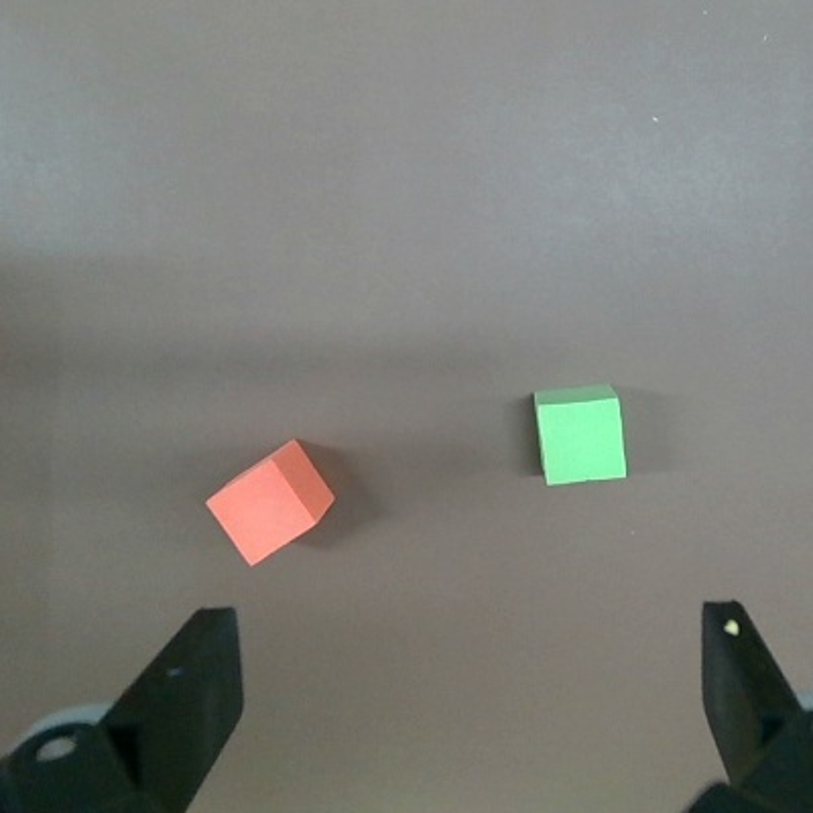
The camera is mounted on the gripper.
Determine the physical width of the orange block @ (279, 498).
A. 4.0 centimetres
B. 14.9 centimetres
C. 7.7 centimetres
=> C
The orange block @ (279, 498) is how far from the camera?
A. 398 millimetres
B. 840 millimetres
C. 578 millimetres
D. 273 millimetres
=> C
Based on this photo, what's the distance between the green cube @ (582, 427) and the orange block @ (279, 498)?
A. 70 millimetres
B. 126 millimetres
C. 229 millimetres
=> C
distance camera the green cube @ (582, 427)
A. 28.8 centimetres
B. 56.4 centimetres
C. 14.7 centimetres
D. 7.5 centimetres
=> B
